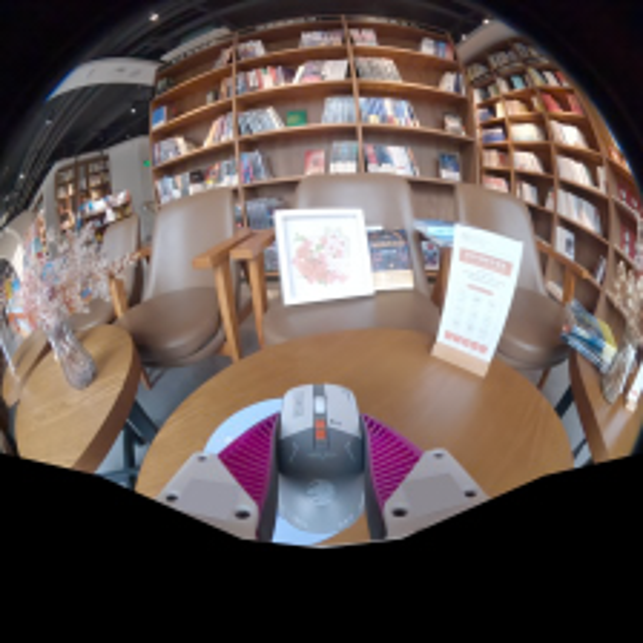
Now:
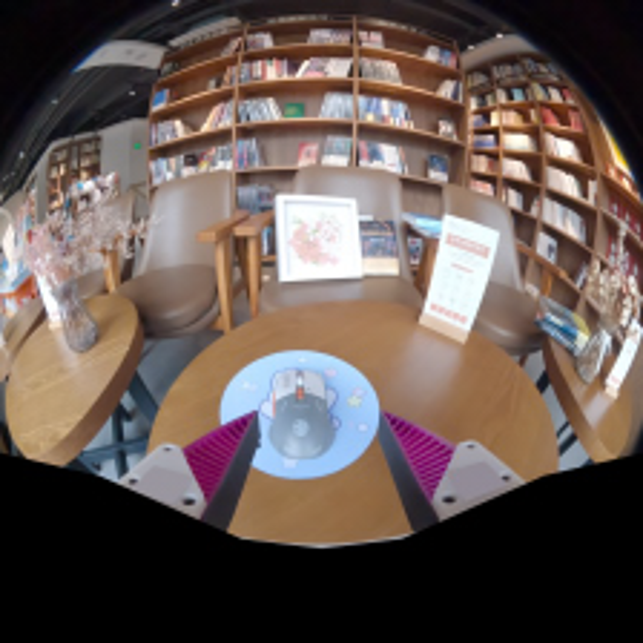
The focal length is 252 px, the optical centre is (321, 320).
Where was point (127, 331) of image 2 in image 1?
[122, 368]
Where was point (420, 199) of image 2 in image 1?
[434, 201]
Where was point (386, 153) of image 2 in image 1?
[394, 155]
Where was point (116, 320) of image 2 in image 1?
[113, 355]
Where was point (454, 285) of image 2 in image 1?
[472, 310]
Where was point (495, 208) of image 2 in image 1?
[511, 205]
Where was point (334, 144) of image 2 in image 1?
[340, 150]
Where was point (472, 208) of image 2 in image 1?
[487, 209]
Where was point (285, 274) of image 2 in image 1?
[290, 296]
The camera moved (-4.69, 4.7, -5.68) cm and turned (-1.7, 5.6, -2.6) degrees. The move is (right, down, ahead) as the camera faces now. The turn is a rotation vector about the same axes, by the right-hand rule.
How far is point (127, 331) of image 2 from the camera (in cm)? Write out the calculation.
In image 1: (122, 368)
Lens distortion: too large to triangulate
Depth ≈ 39.5 cm
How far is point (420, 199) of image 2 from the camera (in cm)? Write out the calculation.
In image 1: (434, 201)
Lens distortion: too large to triangulate
Depth ≈ 185.6 cm
